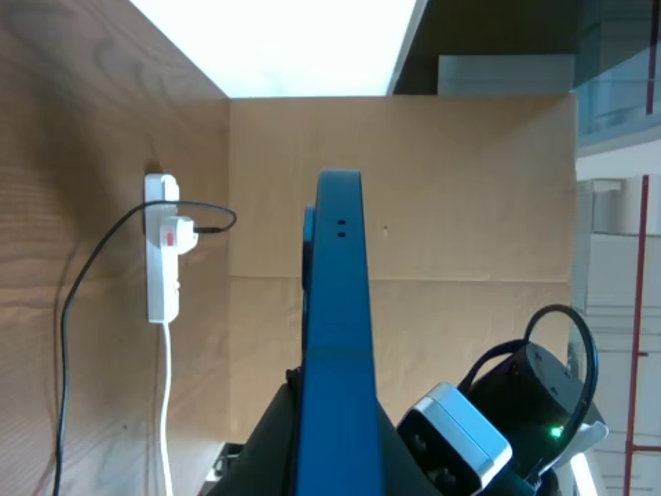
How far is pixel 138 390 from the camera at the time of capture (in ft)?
1.95

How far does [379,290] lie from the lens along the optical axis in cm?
102.8

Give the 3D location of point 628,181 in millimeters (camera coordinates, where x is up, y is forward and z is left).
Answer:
(440, 2928, -1963)

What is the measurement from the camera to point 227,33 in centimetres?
66.6

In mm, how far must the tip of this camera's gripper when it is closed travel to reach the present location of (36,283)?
394

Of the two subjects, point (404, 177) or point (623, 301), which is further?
point (623, 301)

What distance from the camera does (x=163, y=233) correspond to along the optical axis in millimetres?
591

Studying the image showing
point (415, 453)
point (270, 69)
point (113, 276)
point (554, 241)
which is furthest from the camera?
point (554, 241)

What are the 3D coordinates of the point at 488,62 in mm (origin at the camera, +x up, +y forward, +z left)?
(1132, 2725, -964)

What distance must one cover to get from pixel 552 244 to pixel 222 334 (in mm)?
763

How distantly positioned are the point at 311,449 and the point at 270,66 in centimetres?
83.6

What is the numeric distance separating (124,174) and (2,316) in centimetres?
24.4

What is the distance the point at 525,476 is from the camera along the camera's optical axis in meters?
0.26

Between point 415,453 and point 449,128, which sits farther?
point 449,128

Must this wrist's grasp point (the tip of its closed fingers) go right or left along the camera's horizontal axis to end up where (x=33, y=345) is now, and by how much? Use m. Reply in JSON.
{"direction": "left", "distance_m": 0.260}

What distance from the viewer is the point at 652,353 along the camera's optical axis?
9.741ft

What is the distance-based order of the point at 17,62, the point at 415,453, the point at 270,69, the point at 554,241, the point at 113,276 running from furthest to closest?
the point at 554,241
the point at 270,69
the point at 113,276
the point at 17,62
the point at 415,453

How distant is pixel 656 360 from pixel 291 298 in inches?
119.48

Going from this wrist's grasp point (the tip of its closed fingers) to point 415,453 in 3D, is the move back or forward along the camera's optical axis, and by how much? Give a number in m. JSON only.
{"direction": "forward", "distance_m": 0.112}

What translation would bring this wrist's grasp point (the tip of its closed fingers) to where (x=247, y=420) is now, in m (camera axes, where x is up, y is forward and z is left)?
(-0.388, 0.992, 0.202)

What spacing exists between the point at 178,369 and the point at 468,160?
28.67 inches

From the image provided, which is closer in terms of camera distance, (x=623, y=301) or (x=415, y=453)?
(x=415, y=453)

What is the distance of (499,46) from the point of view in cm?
257.3

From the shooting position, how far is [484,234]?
3.276ft

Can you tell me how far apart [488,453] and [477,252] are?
33.97 inches

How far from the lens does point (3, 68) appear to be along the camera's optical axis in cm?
34.9

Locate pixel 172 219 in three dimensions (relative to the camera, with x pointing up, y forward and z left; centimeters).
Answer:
(3.8, 59.3, 20.9)
